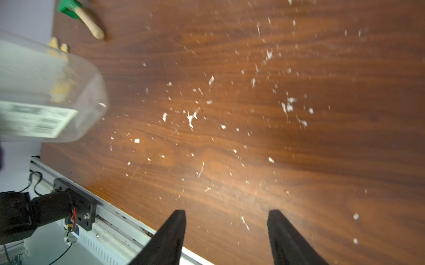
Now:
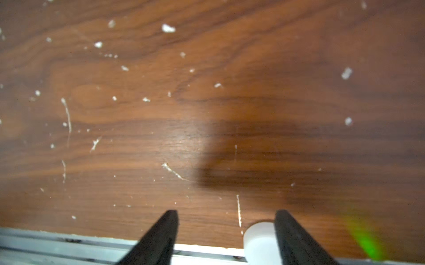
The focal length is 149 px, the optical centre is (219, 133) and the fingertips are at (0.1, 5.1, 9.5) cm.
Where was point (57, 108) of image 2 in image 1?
[198, 164]
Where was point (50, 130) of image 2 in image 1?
[187, 172]
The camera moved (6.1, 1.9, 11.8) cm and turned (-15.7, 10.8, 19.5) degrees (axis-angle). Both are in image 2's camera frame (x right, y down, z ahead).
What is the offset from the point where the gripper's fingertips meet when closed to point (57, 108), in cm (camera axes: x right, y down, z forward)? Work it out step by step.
Match in image 1: (198, 164)
Lens distortion: small
With the camera's turn undone = (198, 164) rotated by (15.7, -10.8, -19.5) degrees = (175, 134)
Parallax in x = 175 - 57 = 118 px
Pixels from centre = 175 - 219 = -44 px
Depth = (focal length × move right - pixels from centre × move ahead) / parallax = (149 × 6.1 - (-44) × 11.8) / 118 = (908.9 - (-519.2)) / 118 = 1428.1 / 118 = 12.1 cm
Right of the camera = (x - centre x) × depth / focal length = (57 - 219) × 12.1 / 149 = -13.2 cm
Down from the camera = (y - centre y) × depth / focal length = (108 - 133) × 12.1 / 149 = -2.0 cm
From the fingertips = (right, down, depth) - fingertips = (-13.2, -2.0, 12.1) - (0.1, 5.1, 9.5) = (-13.3, -7.1, 2.6) cm
Between the fingers? no
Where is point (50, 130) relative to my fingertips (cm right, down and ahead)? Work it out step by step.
Match in image 1: (187, 172)
Lens distortion: small
With the camera's turn undone = (187, 172) rotated by (15.7, -10.8, -19.5) degrees = (167, 145)
Parallax in x = 167 - 50 = 117 px
Pixels from centre = 167 - 219 = -52 px
Depth = (focal length × move right - pixels from centre × move ahead) / parallax = (149 × 6.1 - (-52) × 11.8) / 117 = (908.9 - (-613.6)) / 117 = 1522.5 / 117 = 13.0 cm
Right of the camera = (x - centre x) × depth / focal length = (50 - 219) × 13.0 / 149 = -14.7 cm
Down from the camera = (y - centre y) × depth / focal length = (130 - 133) × 13.0 / 149 = -0.3 cm
From the fingertips = (right, down, depth) - fingertips = (-14.7, -0.3, 13.0) - (0.1, 5.1, 9.5) = (-14.8, -5.4, 3.5) cm
Between the fingers? no
